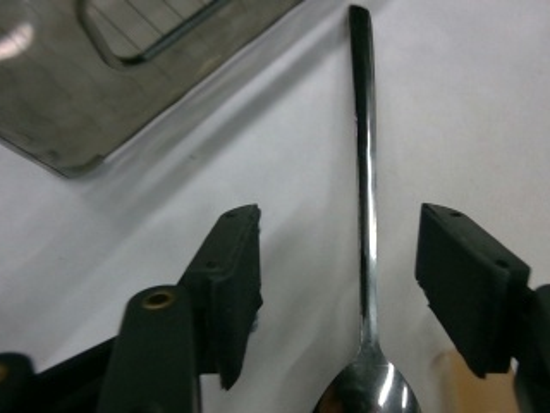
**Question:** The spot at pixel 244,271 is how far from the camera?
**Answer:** 8.1 centimetres

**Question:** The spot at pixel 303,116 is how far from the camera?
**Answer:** 14.0 centimetres

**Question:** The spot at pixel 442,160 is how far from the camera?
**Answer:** 13.7 centimetres

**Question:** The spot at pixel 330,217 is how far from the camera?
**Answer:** 13.1 centimetres

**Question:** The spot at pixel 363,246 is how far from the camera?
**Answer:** 12.8 centimetres

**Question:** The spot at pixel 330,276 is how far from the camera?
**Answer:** 12.6 centimetres

